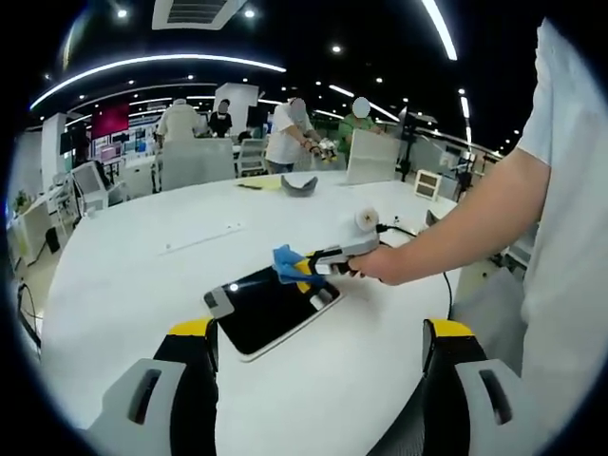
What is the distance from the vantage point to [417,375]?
233mm

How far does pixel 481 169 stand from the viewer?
360.9 cm

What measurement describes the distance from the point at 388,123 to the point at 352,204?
5546mm

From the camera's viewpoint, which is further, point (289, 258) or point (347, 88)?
point (347, 88)

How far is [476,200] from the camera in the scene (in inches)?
7.58

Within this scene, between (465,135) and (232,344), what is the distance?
259.61 inches

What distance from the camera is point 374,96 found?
4542 mm

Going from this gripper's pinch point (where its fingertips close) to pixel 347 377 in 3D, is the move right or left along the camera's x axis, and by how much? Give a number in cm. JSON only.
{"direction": "right", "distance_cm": 4.7}

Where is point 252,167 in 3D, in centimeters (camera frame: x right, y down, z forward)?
(-102.7, -105.1, 299.3)

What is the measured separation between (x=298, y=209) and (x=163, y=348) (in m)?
0.740

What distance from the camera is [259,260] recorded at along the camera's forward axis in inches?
18.22

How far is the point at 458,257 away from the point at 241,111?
19.739 feet

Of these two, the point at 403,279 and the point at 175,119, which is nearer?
the point at 403,279

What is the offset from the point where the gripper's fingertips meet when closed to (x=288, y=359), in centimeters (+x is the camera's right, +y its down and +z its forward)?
(-3.9, 13.6, 13.0)

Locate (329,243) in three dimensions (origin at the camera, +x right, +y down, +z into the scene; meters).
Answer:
(0.036, 0.029, 0.578)

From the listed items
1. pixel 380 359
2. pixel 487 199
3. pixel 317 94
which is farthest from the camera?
pixel 317 94

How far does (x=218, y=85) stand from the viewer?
424.6 cm

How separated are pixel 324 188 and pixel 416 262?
3.002 ft

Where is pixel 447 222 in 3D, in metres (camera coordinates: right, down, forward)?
(0.179, -0.015, 0.233)

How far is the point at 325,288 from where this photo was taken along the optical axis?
0.402 meters

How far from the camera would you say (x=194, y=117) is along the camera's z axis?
155.5 cm

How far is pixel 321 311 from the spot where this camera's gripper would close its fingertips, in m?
0.241

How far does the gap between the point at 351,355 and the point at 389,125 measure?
6251mm

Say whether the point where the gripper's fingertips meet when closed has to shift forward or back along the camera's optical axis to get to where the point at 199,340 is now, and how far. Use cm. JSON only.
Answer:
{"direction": "back", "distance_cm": 4.8}

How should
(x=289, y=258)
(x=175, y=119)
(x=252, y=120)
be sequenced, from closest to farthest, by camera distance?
(x=289, y=258), (x=175, y=119), (x=252, y=120)

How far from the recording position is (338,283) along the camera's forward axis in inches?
16.88

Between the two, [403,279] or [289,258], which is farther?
[289,258]
